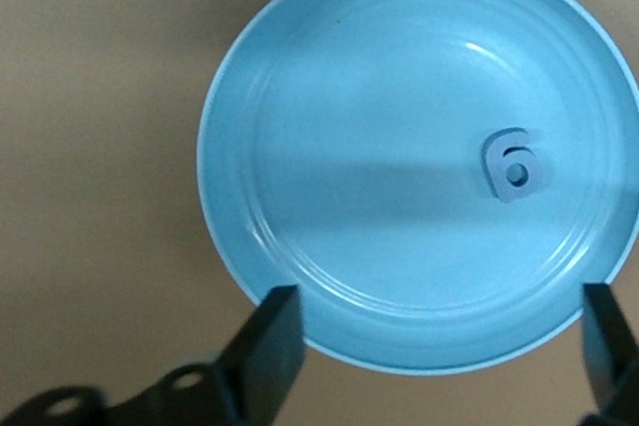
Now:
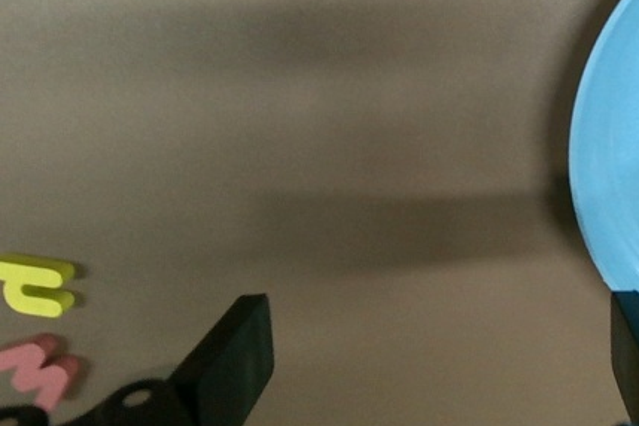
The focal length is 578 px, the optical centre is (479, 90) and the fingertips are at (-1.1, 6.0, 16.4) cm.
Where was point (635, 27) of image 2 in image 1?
[268, 50]
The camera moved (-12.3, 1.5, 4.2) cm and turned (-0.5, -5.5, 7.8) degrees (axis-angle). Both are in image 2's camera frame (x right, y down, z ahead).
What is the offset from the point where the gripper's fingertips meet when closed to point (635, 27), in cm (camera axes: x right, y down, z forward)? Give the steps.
Match in image 1: (268, 50)
Lens distortion: small
Without the rotation = (268, 50) rotated by (0.5, 5.5, -7.8) degrees = (325, 71)
Shift in x = 325 - 635 = -310 px
Pixels from centre = 325 - 479 = -154 px
Depth = (focal length * move right - pixels from centre * move ahead) / shift = (578 * (-12.3) - (-154) * 4.2) / (-310) = (-7109.4 - (-646.8)) / (-310) = -6462.6 / (-310) = 20.8 cm
Right of the camera = (x - centre x) * depth / focal length = (635 - 479) * 20.8 / 578 = 5.6 cm
Down from the camera = (y - centre y) * depth / focal length = (27 - 90) * 20.8 / 578 = -2.3 cm
From the fingertips = (right, down, depth) - fingertips = (5.6, -2.3, 20.8) - (-1.1, 6.0, 16.4) = (6.7, -8.3, 4.4) cm
Is that point where the fingertips would close? no
